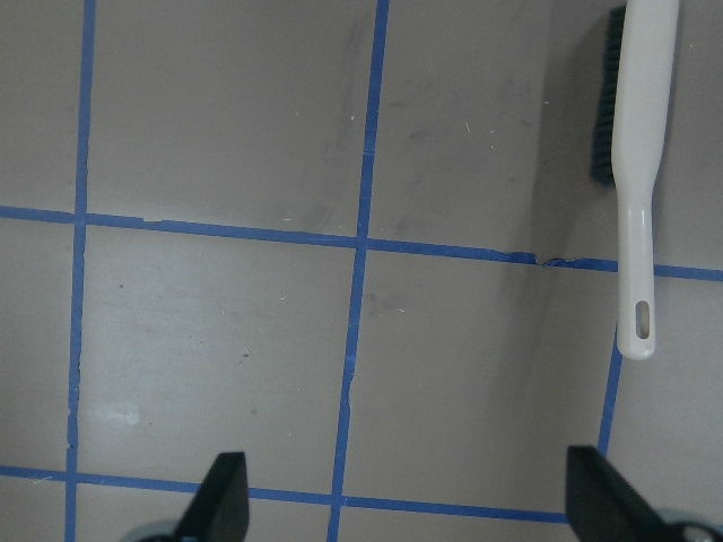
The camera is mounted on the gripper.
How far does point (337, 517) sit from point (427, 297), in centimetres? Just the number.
22.4
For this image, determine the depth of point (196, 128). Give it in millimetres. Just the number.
443
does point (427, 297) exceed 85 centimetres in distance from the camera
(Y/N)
N
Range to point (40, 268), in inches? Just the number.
18.0
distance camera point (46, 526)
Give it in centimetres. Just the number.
48.8
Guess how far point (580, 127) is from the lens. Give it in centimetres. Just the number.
44.4
